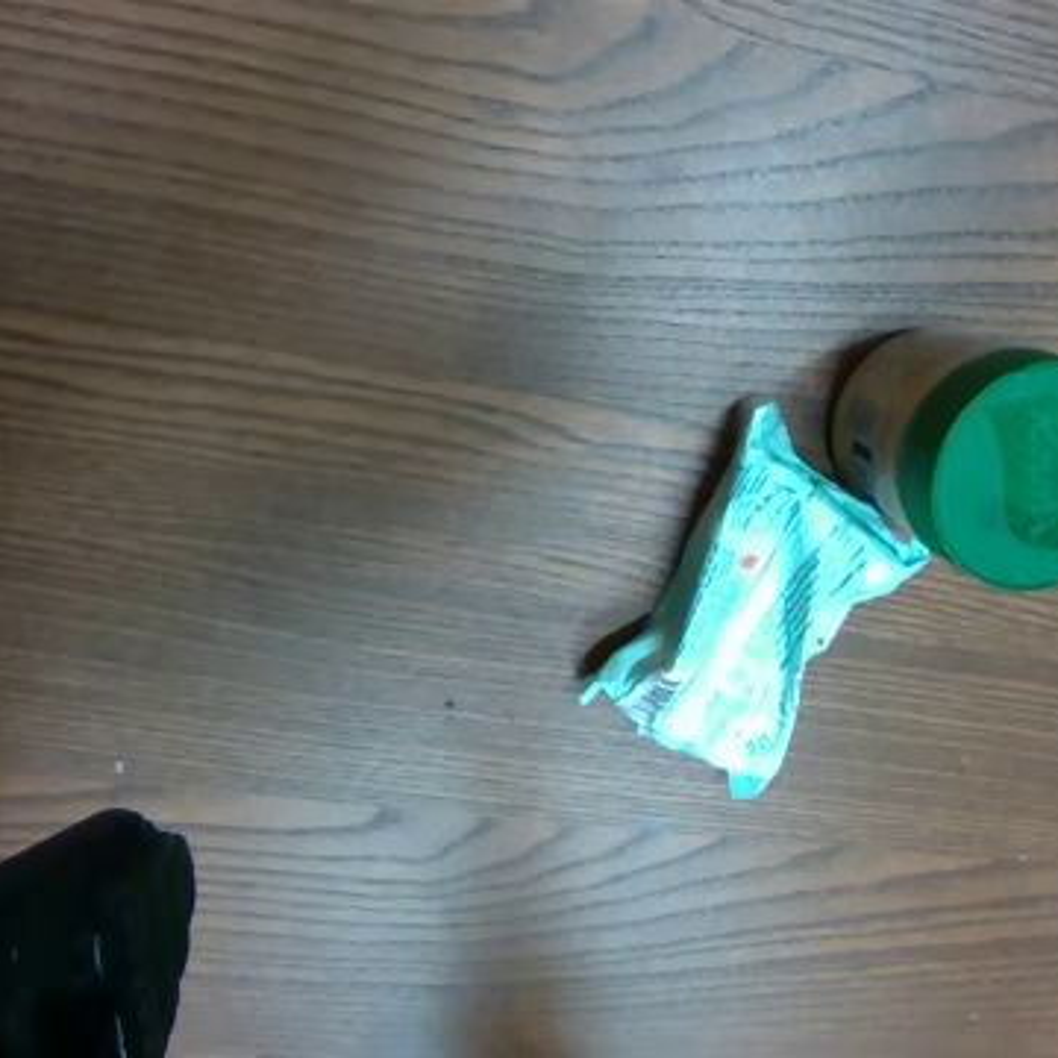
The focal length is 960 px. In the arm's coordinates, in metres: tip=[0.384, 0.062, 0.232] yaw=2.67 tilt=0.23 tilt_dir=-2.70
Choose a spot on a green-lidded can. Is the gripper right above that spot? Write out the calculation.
Green-lidded can: pixel (994, 451)
Going straight down, the gripper lands at: (531, 441)
Offset right in the picture ≈ 0.120 m
Offset up in the picture ≈ 0.012 m
Picture right, in the arm's axes = (cos(yaw), sin(yaw)) = (cos(2.67), sin(2.67)) = (-0.891, 0.454)
Picture up, in the arm's axes = (-sin(yaw), cos(yaw)) = (-0.454, -0.891)
Move = offset right × picture right + offset up × picture up = 0.120 × (-0.891, 0.454) + 0.012 × (-0.454, -0.891) = (-0.112, 0.044) m
Target = tip + move = (0.384, 0.062) + (-0.112, 0.044) = (0.272, 0.106) m
Length of the move = √((-0.112)² + 0.044²) = 0.120 m
Lined up (within 0.02 m)? 0.120 ≥ 0.02, so no
